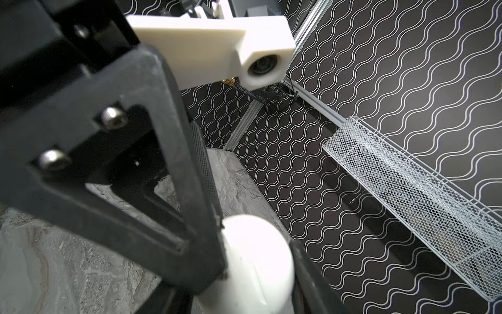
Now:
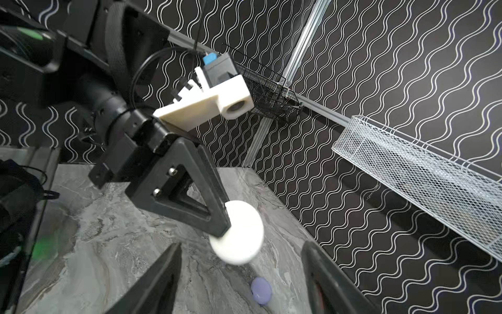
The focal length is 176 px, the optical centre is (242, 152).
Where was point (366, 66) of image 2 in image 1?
[369, 66]
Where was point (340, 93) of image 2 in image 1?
[337, 88]
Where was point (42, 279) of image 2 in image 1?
out of view
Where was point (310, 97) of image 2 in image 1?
[306, 87]
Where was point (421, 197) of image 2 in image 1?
[402, 210]
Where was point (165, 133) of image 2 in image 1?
moved
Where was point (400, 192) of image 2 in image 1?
[383, 201]
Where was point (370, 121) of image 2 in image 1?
[364, 124]
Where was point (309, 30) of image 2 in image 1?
[317, 12]
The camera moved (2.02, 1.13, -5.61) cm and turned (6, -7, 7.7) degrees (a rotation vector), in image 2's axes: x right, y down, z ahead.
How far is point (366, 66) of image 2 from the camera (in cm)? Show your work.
Same point in image 1: (369, 66)
Lens distortion: small, but non-square pixels can throw off triangulation
Depth ≈ 59.5 cm
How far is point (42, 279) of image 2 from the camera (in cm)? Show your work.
Same point in image 1: out of view, so can't triangulate
Depth ≈ 27.7 cm
